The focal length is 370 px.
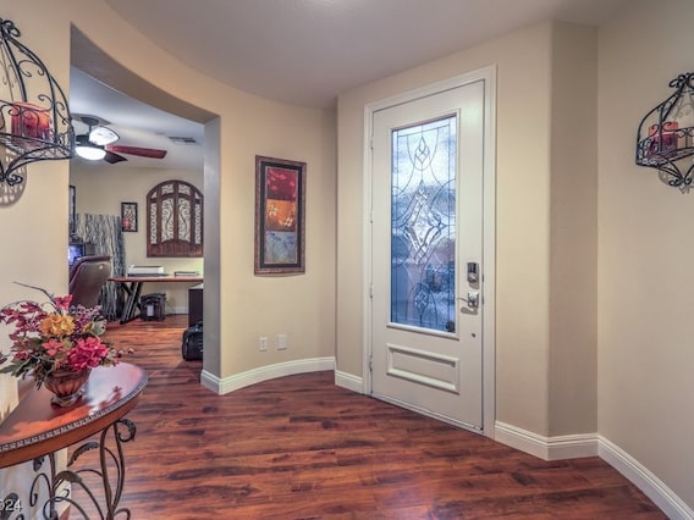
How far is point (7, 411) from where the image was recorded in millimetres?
1225

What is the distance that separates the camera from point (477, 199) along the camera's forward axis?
93.1 inches

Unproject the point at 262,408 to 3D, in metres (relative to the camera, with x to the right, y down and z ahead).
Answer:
(-0.65, 1.13, 2.78)

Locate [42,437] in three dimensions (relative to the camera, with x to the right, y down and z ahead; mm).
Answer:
(-786, 459, 937)

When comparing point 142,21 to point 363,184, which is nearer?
point 142,21

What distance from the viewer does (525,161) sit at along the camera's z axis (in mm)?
2173

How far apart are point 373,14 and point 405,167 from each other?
1.02 metres

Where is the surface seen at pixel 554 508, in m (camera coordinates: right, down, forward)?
(0.96, 1.16, 1.71)

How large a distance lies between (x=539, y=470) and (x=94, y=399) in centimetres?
215

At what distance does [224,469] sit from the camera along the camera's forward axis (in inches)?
78.6

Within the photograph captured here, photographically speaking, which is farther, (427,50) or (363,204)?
(363,204)

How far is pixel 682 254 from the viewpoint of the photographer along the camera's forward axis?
1.62 m

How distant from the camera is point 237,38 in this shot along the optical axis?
231 cm

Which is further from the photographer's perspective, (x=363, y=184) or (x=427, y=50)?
(x=363, y=184)

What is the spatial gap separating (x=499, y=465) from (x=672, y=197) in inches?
63.2

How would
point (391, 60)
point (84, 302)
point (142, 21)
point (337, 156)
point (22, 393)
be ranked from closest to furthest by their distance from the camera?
point (22, 393) < point (142, 21) < point (391, 60) < point (337, 156) < point (84, 302)

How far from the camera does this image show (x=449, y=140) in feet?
8.22

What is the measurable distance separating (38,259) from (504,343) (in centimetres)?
239

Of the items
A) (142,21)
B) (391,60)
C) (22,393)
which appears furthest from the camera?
(391,60)

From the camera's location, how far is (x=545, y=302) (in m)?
2.11

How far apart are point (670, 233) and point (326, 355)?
9.31 ft

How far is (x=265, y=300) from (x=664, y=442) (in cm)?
281

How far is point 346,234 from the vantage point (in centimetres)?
312
